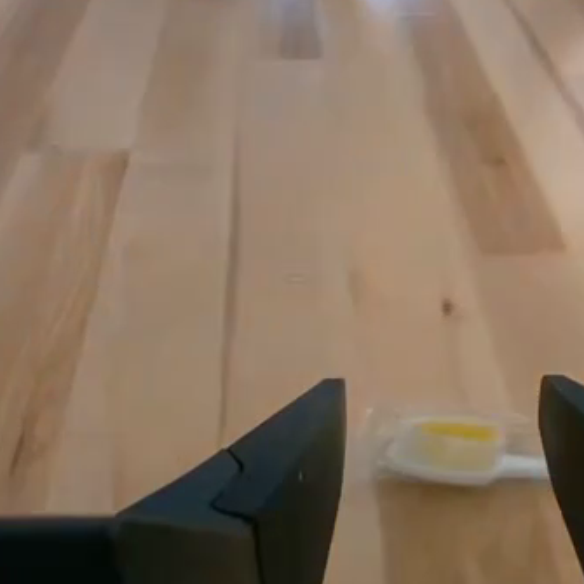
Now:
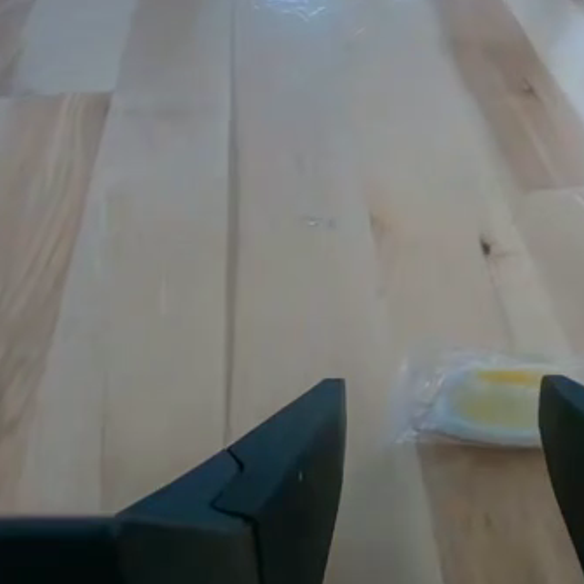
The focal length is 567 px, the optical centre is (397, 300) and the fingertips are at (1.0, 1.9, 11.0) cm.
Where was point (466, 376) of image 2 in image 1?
[421, 423]
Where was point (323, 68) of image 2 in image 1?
[318, 133]
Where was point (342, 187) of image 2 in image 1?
[326, 246]
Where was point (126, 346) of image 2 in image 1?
[137, 384]
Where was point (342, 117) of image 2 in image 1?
[331, 180]
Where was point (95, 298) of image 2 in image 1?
[112, 342]
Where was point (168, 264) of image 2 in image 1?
[174, 312]
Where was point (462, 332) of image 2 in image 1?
[421, 384]
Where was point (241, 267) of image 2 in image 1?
[236, 317]
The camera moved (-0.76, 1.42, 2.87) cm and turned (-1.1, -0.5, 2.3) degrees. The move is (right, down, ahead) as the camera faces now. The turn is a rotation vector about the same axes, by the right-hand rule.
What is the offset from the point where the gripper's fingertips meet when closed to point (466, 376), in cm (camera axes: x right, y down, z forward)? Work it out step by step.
Match in image 1: (421, 423)
Lens distortion: small
Corrected for the turn = (421, 423) rotated by (1.1, 0.5, -2.3) degrees = (431, 411)
Parallax in x = 431 - 466 = -35 px
Pixels from centre = 431 - 397 = 34 px
Depth = (focal length · move right - pixels from centre · move ahead) / parallax = (567 · (-0.76) - 34 · 2.87) / (-35) = (-430.92 - 97.58) / (-35) = -528.5 / (-35) = 15.1 cm
Right of the camera = (x - centre x) · depth / focal length = (466 - 397) · 15.1 / 567 = 1.8 cm
Down from the camera = (y - centre y) · depth / focal length = (376 - 300) · 15.1 / 567 = 2.0 cm
Offset = (right, down, depth) - fingertips = (1.8, 2.0, 15.1) - (1.0, 1.9, 11.0) = (0.8, 0.1, 4.1) cm
Is that point where the fingertips would close? no
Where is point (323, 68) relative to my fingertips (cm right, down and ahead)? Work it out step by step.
Match in image 1: (318, 133)
Lens distortion: small
Corrected for the turn = (318, 133) rotated by (1.1, 0.5, -2.3) degrees = (316, 125)
Parallax in y = 125 - 68 = 57 px
Pixels from centre = 125 - 300 = -175 px
Depth = (focal length · move down - pixels from centre · move ahead) / parallax = (567 · 1.42 - (-175) · 2.87) / 57 = (805.14 - (-502.25)) / 57 = 1307.39 / 57 = 22.9 cm
Right of the camera = (x - centre x) · depth / focal length = (323 - 397) · 22.9 / 567 = -3.0 cm
Down from the camera = (y - centre y) · depth / focal length = (68 - 300) · 22.9 / 567 = -9.4 cm
Offset = (right, down, depth) - fingertips = (-3.0, -9.4, 22.9) - (1.0, 1.9, 11.0) = (-4.0, -11.3, 11.9) cm
Is that point where the fingertips would close? no
